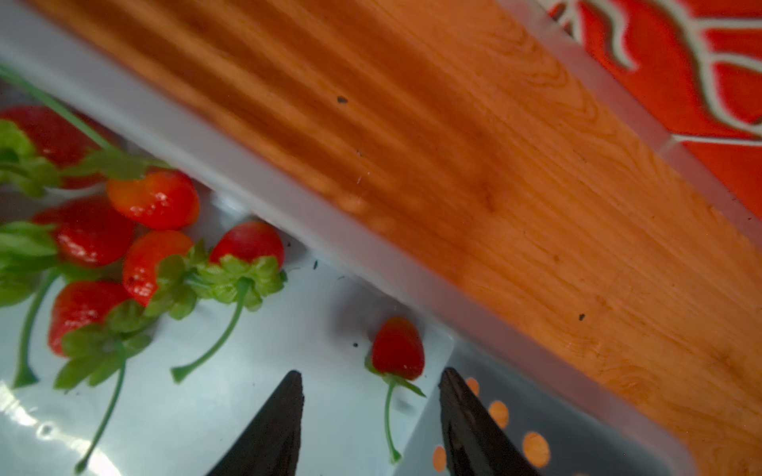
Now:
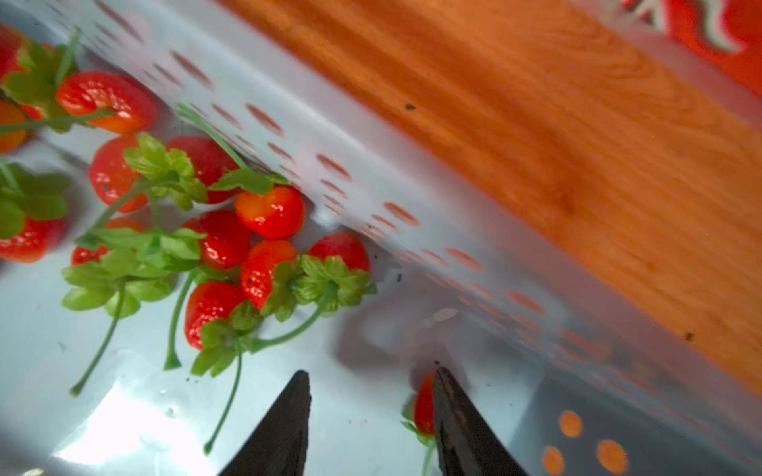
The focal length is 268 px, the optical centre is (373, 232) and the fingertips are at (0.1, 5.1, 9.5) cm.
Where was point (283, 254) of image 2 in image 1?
[172, 247]
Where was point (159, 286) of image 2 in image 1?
[10, 287]
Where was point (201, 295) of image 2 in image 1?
[68, 297]
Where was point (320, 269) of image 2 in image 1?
[230, 262]
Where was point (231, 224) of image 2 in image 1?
[103, 214]
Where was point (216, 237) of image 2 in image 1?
[79, 230]
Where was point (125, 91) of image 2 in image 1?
out of view
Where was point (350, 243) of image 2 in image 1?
[262, 232]
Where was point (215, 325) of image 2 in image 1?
[83, 332]
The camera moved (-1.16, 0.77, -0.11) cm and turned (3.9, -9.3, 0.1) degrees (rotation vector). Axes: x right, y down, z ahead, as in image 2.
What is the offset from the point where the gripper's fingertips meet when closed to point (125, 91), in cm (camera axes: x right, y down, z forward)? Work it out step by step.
In image 1: out of view, so can't triangulate
Estimated depth ~ 10.0 cm
Right of the camera ~ -9.3 cm
Down from the camera ~ -4.9 cm
From the fingertips = (right, down, depth) - fingertips = (-9.3, -4.9, 10.0) - (0.1, 5.1, 9.5) = (-9.4, -10.0, 0.5) cm
Would the fingertips close on that exact spot? no
